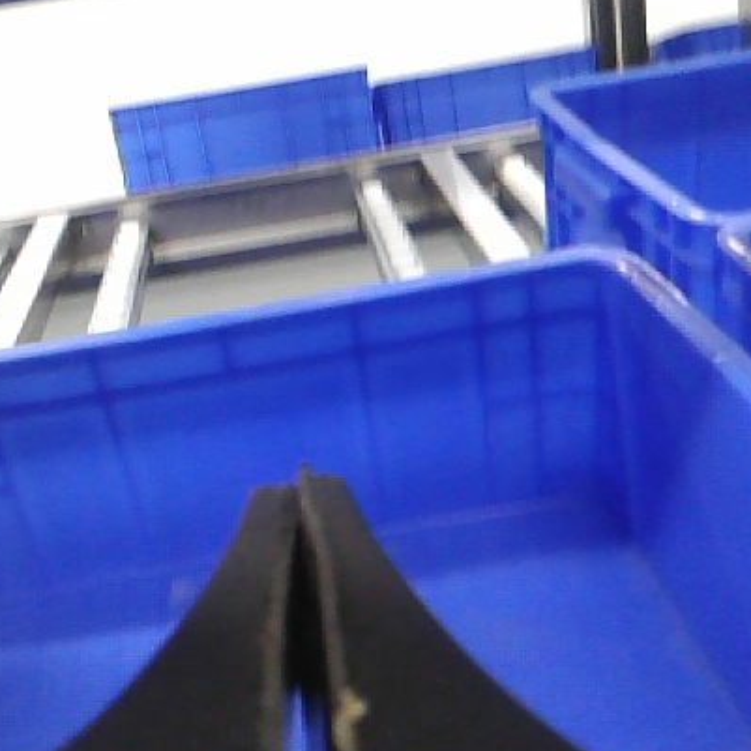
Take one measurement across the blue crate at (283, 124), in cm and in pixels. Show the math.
Physical size ~ 42.3 cm
Edge pixels: (120, 152), (372, 111)
Size in the image = sqrt((372 - 120)**2 + (152 - 111)**2) = 255 px
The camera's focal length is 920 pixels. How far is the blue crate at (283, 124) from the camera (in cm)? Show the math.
Depth = focal length * physical size / size in the image = 920 * 42.3 / 255 = 152.6 cm
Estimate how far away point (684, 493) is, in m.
0.42
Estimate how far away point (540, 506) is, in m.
0.54
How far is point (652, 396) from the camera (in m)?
0.44
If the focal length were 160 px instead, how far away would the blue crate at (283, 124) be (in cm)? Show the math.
Depth = focal length * physical size / size in the image = 160 * 42.3 / 255 = 26.5 cm
